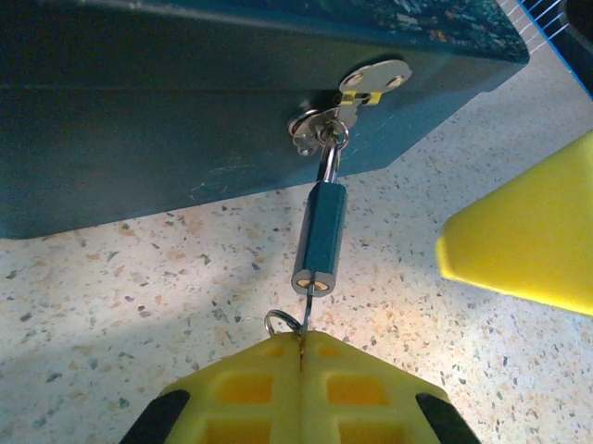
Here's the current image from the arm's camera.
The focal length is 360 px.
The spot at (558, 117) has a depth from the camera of 0.374 m.
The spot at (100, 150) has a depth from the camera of 0.070 m.
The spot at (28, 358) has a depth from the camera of 0.083 m.
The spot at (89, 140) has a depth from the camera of 0.066 m.
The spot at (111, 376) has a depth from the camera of 0.089 m.
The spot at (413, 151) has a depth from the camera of 0.204 m.
